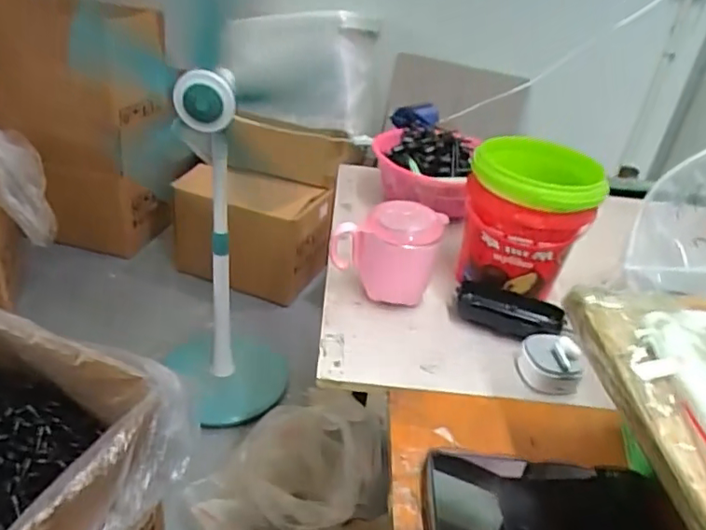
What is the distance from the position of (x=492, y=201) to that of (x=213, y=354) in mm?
1034

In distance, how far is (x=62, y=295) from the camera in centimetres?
164.9

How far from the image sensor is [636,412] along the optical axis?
12.56 inches

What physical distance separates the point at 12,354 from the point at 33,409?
98 millimetres

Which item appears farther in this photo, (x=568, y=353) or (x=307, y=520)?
(x=307, y=520)

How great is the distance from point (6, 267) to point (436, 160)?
4.180ft

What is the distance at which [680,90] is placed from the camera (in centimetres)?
162.1

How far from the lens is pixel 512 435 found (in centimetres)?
46.7

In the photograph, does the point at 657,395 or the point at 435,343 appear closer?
the point at 657,395

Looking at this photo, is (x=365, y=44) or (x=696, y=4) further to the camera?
(x=696, y=4)

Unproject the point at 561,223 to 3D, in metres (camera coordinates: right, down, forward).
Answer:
(0.204, -0.041, 0.549)

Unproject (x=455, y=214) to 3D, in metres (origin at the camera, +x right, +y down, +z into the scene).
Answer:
(0.137, -0.068, 0.748)

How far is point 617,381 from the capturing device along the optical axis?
33.9 centimetres

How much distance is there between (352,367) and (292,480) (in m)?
0.751

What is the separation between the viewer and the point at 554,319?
57.3cm

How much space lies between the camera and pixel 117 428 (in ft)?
2.440

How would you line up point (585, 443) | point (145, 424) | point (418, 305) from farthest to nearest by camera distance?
point (145, 424), point (418, 305), point (585, 443)

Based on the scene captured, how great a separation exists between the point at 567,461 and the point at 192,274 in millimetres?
1547

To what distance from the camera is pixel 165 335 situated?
1628mm

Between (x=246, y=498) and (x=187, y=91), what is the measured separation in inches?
29.54

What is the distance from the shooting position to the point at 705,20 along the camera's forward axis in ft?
4.904

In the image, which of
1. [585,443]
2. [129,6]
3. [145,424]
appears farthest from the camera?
[129,6]

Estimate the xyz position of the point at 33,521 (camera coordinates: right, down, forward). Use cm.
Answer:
(-35.4, 28.3, 62.2)
